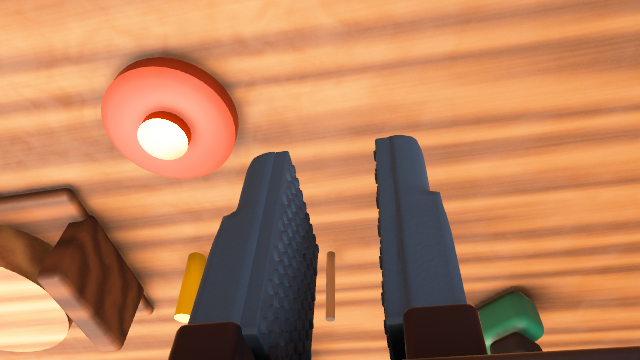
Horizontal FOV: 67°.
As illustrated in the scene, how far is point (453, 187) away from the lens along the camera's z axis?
1.617ft

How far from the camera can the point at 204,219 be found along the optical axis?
0.536 m

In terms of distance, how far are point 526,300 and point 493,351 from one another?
0.244ft

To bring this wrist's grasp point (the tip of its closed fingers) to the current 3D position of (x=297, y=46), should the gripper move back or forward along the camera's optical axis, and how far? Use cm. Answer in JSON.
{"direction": "forward", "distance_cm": 27.1}

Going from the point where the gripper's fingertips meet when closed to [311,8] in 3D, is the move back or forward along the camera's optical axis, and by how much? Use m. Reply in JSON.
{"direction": "forward", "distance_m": 0.250}

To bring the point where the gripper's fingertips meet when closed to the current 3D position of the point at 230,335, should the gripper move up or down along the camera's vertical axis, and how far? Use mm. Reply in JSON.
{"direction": "down", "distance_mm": 20}

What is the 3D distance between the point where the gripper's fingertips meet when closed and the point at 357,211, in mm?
391

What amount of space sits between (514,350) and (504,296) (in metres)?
0.070

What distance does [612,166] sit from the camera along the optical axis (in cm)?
46.8

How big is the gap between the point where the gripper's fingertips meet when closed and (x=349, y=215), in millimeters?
395

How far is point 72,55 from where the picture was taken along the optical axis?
41.5 cm

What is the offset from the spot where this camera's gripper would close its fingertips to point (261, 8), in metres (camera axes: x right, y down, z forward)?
(-0.053, -0.141, 0.252)

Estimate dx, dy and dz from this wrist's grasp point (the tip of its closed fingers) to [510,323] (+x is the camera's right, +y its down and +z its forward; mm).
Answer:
(213, 160, 428)

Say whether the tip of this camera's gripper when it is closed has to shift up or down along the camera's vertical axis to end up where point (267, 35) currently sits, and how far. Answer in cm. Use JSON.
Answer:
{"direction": "up", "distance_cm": 12.4}

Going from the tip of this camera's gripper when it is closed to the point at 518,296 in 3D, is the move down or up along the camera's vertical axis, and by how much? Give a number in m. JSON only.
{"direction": "down", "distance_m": 0.133}

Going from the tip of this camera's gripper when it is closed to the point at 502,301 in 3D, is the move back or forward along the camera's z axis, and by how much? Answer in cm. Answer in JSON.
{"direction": "forward", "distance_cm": 45.1}

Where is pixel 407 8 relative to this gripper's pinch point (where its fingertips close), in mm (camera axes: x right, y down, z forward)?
(62, -139, 247)

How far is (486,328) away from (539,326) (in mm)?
59

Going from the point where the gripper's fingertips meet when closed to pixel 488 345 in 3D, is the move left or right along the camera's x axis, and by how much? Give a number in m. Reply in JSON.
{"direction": "right", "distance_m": 0.194}

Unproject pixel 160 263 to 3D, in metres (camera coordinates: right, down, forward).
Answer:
(-0.193, 0.101, 0.587)
